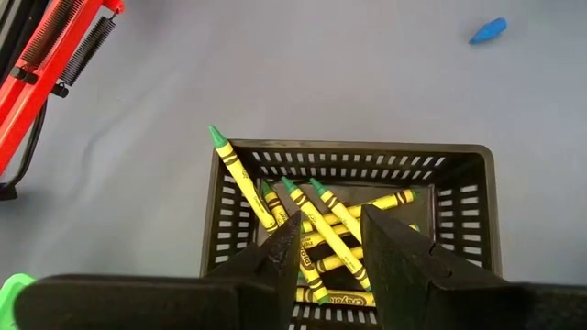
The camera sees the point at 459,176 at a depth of 0.18 m.
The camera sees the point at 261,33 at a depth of 0.25 m.
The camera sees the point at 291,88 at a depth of 0.23 m.
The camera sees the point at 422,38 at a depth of 0.23 m.
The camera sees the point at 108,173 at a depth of 0.24 m.
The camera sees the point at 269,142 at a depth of 0.17 m.
